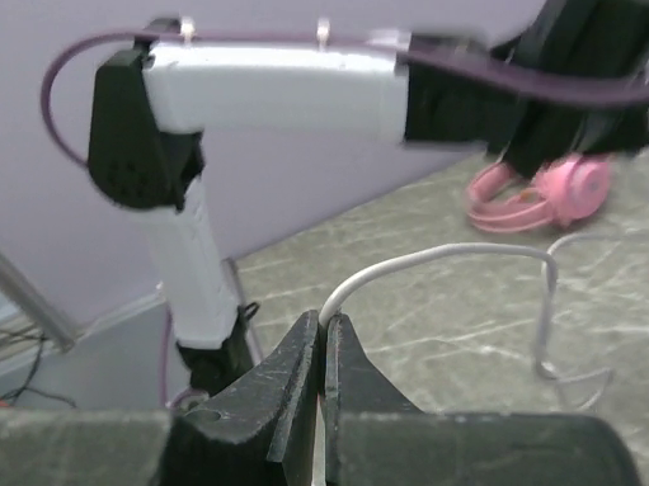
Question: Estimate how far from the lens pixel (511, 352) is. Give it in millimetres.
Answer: 607

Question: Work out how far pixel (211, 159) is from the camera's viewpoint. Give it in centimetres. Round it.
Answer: 80

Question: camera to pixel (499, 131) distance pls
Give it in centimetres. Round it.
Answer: 32

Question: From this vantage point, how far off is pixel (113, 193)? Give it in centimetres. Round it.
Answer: 40

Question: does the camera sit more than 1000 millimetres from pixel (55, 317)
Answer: No.

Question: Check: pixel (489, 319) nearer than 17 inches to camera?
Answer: No.

